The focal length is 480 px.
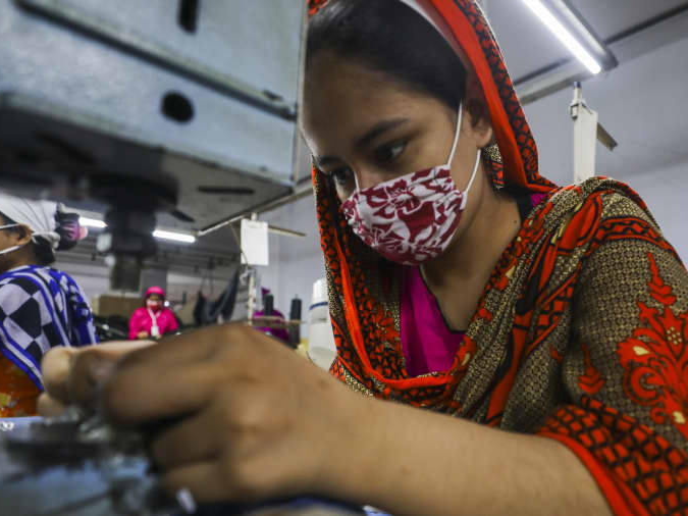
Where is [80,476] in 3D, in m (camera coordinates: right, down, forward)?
(-0.15, 0.12, 0.28)

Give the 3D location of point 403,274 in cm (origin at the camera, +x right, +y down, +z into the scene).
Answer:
(13, 4, 102)

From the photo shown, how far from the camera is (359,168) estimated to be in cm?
73

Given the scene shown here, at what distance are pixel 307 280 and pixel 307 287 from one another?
0.11 meters

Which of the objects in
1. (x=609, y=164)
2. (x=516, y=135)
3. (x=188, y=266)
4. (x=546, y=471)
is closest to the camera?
(x=546, y=471)

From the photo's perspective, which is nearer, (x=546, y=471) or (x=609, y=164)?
(x=546, y=471)

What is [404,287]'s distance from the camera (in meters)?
1.01

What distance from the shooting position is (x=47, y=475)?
10.6 inches

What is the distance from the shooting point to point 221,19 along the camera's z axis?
1.10 feet

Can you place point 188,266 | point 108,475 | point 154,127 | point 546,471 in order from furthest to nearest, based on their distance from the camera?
point 188,266
point 546,471
point 154,127
point 108,475

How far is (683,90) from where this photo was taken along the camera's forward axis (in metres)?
3.88

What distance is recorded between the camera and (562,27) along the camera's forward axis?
237 cm

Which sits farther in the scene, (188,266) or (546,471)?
(188,266)

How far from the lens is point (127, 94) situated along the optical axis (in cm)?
30

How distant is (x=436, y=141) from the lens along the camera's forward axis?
2.46 feet

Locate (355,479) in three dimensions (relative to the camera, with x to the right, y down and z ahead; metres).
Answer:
(0.01, 0.15, 0.31)

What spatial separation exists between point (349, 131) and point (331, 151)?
0.06 m

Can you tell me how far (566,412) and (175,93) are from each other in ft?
1.46

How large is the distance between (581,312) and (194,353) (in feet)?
1.63

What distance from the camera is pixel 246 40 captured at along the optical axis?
0.35 meters

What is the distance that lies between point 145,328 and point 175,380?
4503mm

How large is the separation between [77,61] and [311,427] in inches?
10.1
